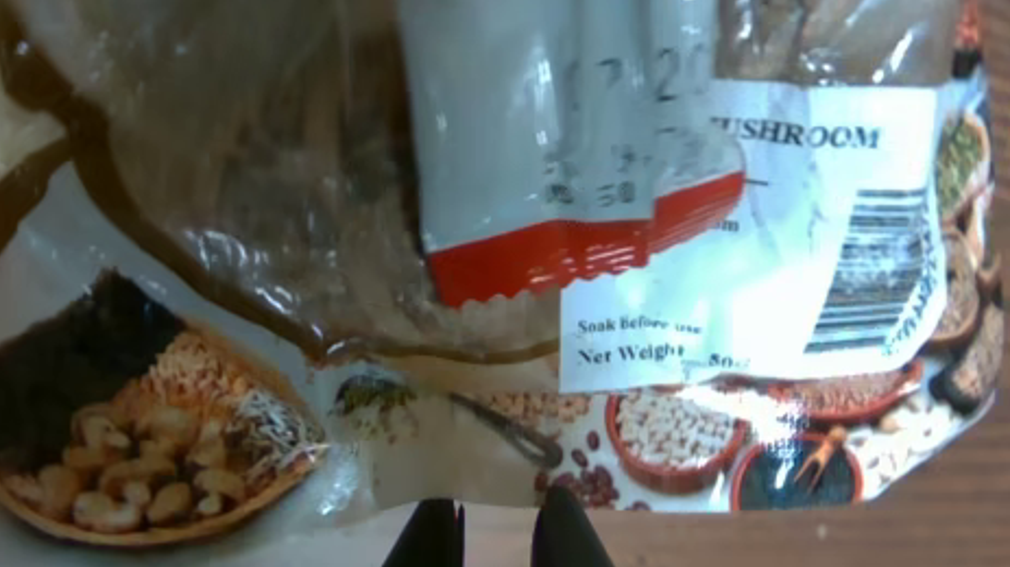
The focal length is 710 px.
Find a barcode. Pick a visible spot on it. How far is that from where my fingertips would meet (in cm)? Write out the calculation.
Where the fingertips would meet: at (484, 527), depth ≈ 9.5 cm
Barcode: at (888, 240), depth ≈ 7.8 cm
Forward = object depth − fingertip depth = 7.8 − 9.5 = -1.7 cm
Right of the fingertips ≈ 4.5 cm
Down from the fingertips ≈ -3.8 cm
Distance = √(forward² + right² + down²) = √((-1.7)² + 4.5² + (-3.8)²) = 6.1 cm
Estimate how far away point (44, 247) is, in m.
0.08
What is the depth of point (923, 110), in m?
0.07
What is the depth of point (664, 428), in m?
0.09
